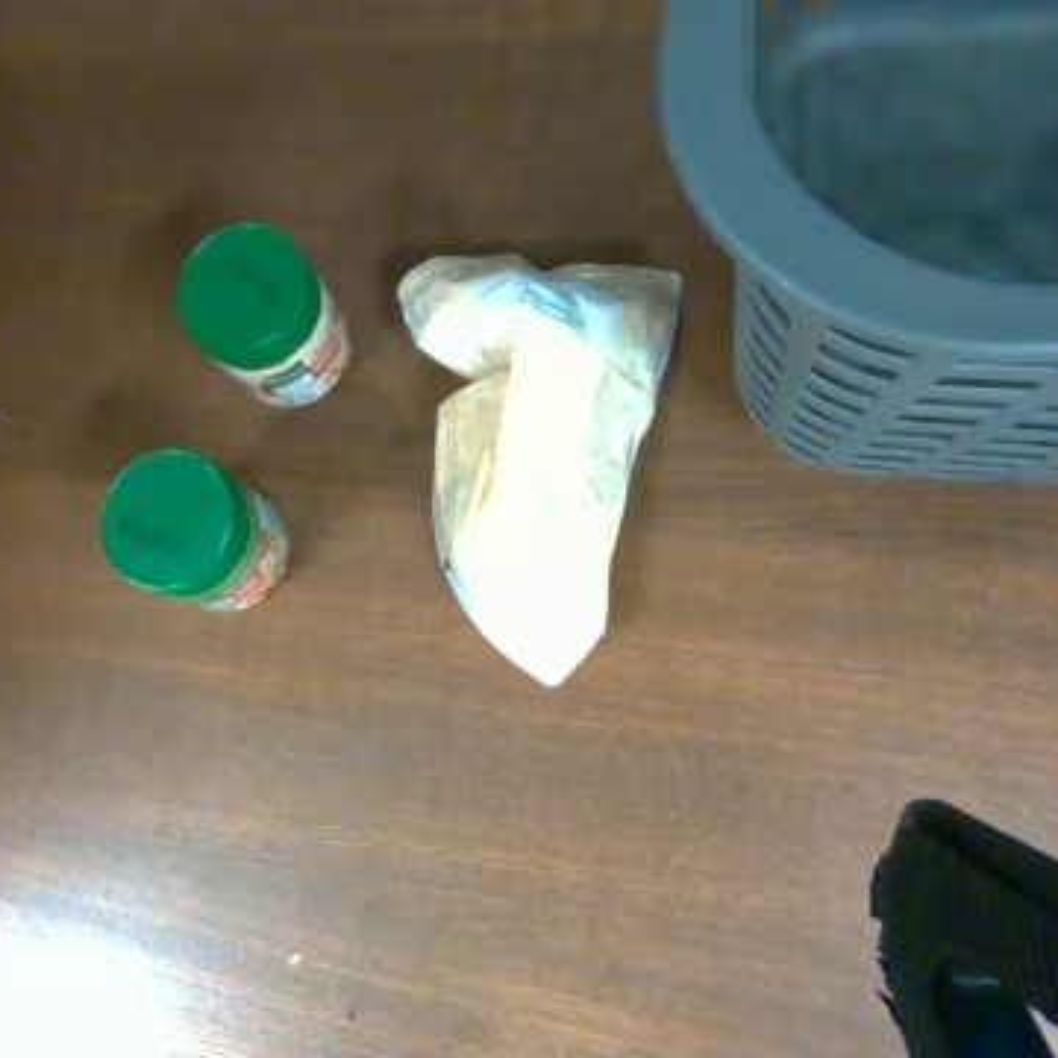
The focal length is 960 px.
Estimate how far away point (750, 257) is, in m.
0.196
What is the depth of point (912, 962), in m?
0.088
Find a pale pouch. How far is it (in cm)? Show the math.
Position in the image: (553, 339)
Endpoints: (506, 655), (540, 274)
Apparent size = sqrt((540 - 506)^2 + (655 - 274)^2) = 383 px
Physical size: about 17.8 cm
Depth = focal length * physical size / apparent size = 960 * 17.8 / 383 = 44.6 cm
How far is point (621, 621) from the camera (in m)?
0.457
